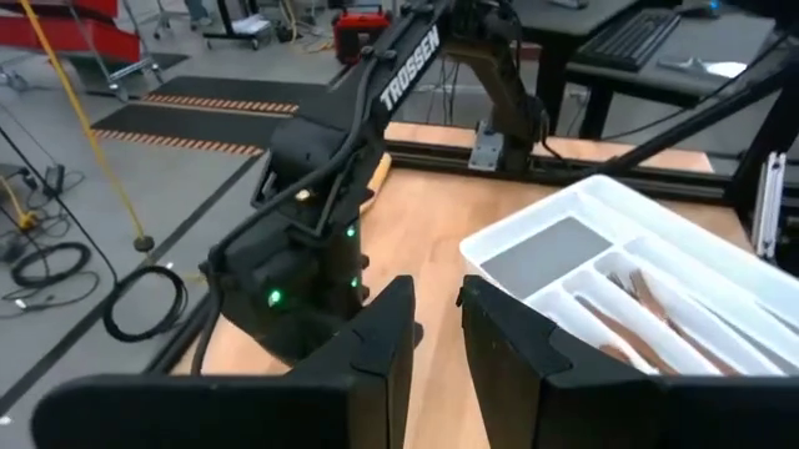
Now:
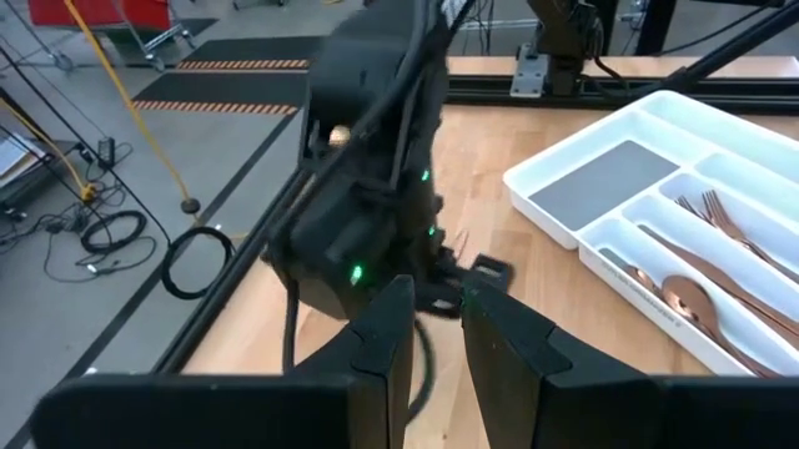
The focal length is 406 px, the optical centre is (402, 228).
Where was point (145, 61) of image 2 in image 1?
[108, 90]
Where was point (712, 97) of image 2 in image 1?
[640, 183]
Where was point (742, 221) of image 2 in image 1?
[662, 298]
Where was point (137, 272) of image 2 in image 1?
[74, 310]
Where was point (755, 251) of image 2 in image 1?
[672, 325]
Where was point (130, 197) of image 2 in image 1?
[75, 228]
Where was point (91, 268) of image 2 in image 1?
[20, 303]
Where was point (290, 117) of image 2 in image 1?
[254, 159]
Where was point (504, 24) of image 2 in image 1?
[468, 89]
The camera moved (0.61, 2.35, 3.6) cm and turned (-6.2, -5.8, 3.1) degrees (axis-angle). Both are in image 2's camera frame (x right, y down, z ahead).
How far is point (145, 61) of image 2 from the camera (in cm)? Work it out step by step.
In image 1: (108, 90)
Lens distortion: small
Corrected for the turn = (108, 90) rotated by (6.2, 5.8, -3.1) degrees = (149, 65)
Shift in x = 149 - 145 = 4 px, too small to triangulate
Estimated depth ≈ 325.4 cm
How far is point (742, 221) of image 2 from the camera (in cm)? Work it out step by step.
In image 1: (662, 298)
Lens distortion: small
Corrected for the turn = (662, 298) rotated by (6.2, 5.8, -3.1) degrees = (723, 241)
Shift in y = 241 - 221 = 20 px
Pixels from centre = 241 - 228 = 13 px
Depth = (focal length × move down - pixels from centre × move ahead) / shift = (406 × 2.35 - 13 × 3.6) / 20 = (954.1 - 46.8) / 20 = 907.3 / 20 = 45.4 cm
